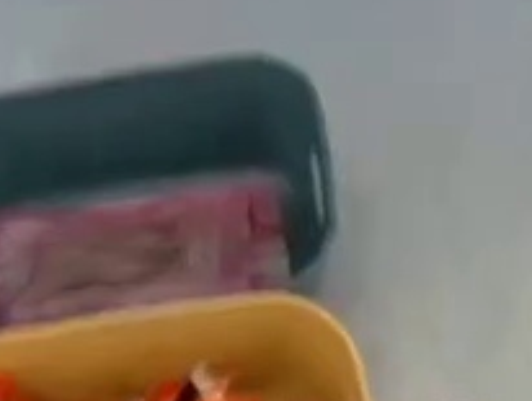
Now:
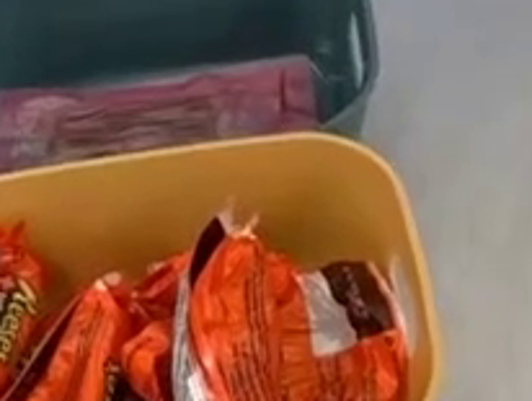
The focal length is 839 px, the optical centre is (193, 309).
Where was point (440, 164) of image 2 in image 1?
[401, 279]
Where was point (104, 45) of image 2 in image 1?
[80, 163]
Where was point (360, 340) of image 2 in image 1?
out of view
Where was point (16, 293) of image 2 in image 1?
out of view
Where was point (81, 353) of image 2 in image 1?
out of view
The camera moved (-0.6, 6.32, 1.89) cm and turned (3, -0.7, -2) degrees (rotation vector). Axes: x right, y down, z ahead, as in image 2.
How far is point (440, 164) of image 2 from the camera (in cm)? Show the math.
In image 1: (401, 279)
Lens distortion: small
Corrected for the turn = (401, 279) rotated by (-3, 0.7, 2) degrees = (412, 330)
Shift in y = 330 - 164 = 166 px
Pixels from centre = 330 - 309 = 21 px
Depth = (focal length * move down - pixels from centre * move ahead) / shift = (839 * 6.32 - 21 * 1.89) / 166 = (5302.48 - 39.69) / 166 = 5262.79 / 166 = 31.7 cm
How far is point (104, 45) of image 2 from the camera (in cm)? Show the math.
In image 1: (80, 163)
Lens distortion: small
Corrected for the turn = (80, 163) rotated by (-3, 0.7, 2) degrees = (96, 204)
Shift in y = 204 - 45 = 159 px
Pixels from centre = 204 - 309 = -105 px
Depth = (focal length * move down - pixels from centre * move ahead) / shift = (839 * 6.32 - (-105) * 1.89) / 159 = (5302.48 - (-198.45)) / 159 = 5500.93 / 159 = 34.6 cm
